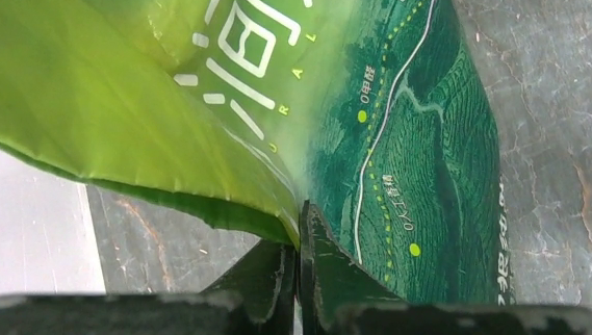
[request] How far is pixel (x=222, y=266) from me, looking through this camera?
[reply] 0.460 metres
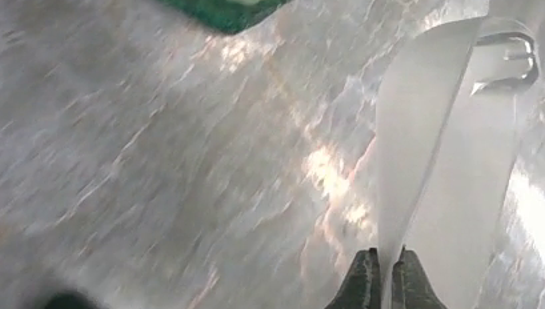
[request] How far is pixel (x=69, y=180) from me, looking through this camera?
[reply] 0.208 metres
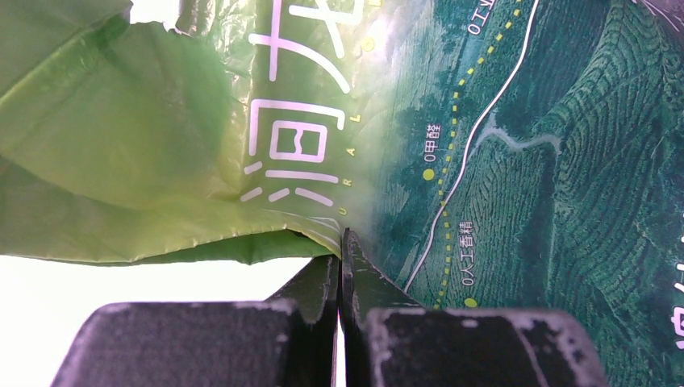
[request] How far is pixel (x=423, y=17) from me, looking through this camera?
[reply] 0.152 metres
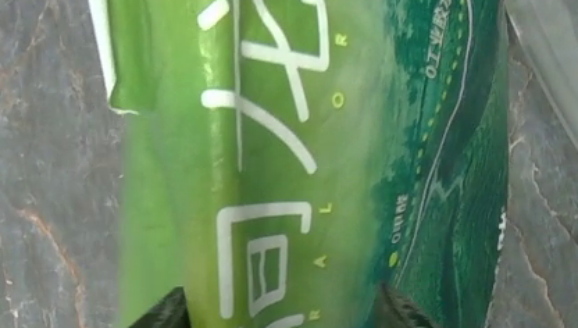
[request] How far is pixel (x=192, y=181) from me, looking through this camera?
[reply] 0.111 metres
